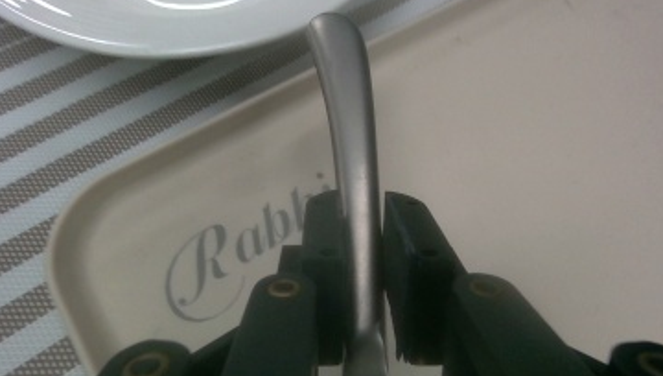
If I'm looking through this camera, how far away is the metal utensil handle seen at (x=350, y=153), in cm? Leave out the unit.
9.5
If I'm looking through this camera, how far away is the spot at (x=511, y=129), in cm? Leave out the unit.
19.1
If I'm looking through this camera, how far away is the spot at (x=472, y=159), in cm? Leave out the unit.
18.2
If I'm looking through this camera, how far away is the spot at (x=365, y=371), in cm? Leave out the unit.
8.0
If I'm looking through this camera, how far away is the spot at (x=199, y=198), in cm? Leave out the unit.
16.0
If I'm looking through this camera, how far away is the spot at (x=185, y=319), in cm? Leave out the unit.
14.1
